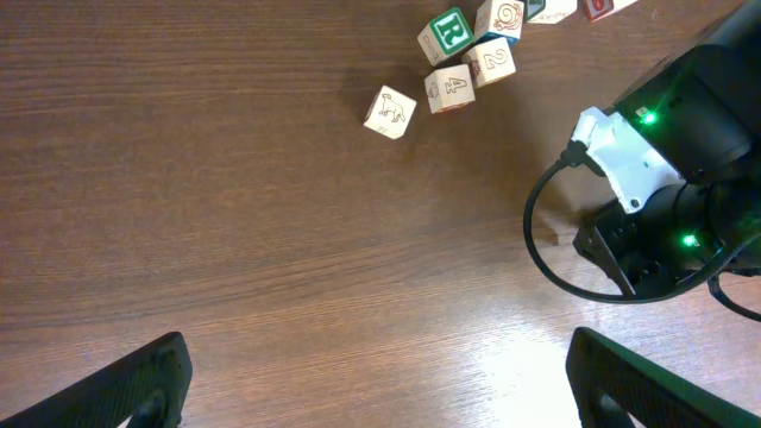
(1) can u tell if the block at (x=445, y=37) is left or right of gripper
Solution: right
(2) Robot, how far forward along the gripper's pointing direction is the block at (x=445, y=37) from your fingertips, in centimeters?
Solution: 26.9 centimeters
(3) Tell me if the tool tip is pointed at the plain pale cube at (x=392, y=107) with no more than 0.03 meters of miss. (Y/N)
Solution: Y
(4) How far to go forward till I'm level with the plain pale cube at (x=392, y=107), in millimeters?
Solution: 239 millimeters
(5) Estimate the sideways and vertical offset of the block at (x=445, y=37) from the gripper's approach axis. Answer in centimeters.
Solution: right: 5.1 centimeters and up: 6.4 centimeters
